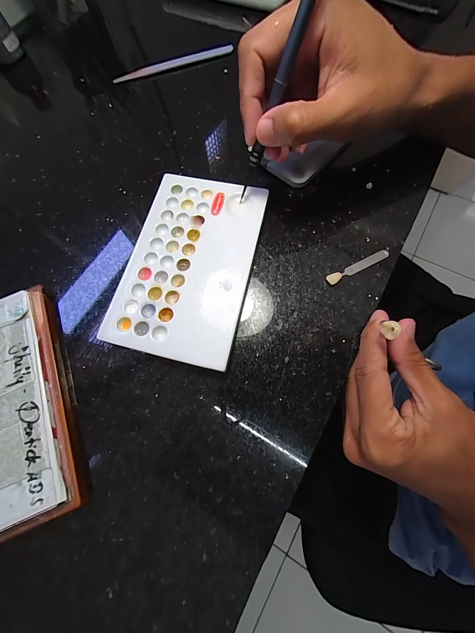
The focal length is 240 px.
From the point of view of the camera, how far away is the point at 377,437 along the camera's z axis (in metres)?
0.135

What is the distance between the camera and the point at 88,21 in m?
0.347

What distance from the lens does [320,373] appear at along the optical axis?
164 millimetres

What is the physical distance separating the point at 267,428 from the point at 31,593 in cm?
15.9

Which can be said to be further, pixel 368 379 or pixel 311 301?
pixel 311 301

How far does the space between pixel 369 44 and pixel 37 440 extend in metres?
0.299

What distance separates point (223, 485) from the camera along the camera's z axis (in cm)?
14.6

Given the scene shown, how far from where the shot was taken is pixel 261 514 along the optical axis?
0.461ft

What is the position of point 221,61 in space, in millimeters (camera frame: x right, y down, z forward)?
(-19, -294, 274)

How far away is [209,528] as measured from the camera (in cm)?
14.0

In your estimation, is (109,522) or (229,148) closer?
(109,522)

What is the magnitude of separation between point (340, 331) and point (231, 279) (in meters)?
0.088

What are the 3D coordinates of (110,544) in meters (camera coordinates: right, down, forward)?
(-0.074, 0.132, 0.139)

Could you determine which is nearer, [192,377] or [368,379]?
[368,379]

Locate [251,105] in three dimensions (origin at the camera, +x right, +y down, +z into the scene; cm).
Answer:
(0.9, -13.2, 14.9)

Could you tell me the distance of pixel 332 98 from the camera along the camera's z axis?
0.453 feet

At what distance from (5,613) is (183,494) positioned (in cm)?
11.2

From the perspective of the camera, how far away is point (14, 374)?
158mm

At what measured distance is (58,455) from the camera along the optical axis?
146 millimetres

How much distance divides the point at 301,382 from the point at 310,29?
7.90 inches

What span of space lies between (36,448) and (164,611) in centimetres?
11.4
